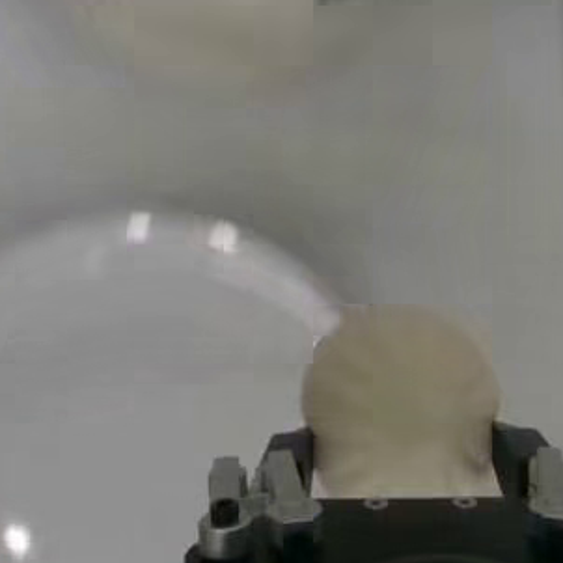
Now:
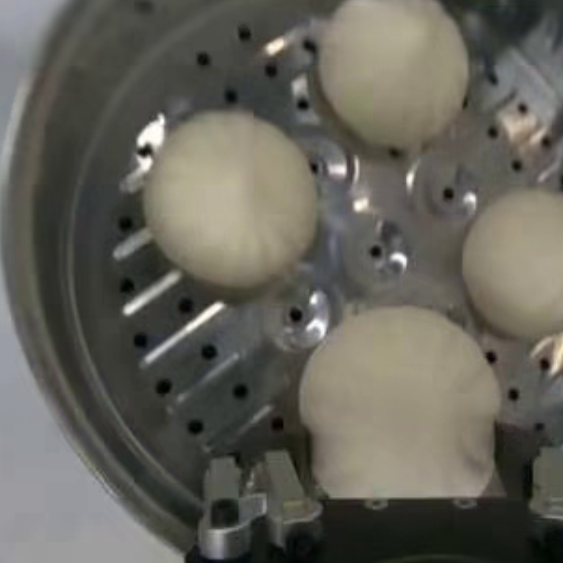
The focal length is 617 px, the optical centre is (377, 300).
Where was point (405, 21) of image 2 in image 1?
out of view
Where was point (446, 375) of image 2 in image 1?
moved
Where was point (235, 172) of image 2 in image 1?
out of view
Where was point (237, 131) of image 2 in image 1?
out of view
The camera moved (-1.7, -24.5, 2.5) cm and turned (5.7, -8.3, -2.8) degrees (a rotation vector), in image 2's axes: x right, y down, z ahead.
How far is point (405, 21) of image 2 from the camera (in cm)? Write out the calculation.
In image 1: out of view, so can't triangulate
Depth: about 27.3 cm
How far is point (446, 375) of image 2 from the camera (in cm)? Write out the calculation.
In image 1: it moved, so can't triangulate
Depth: about 22.9 cm
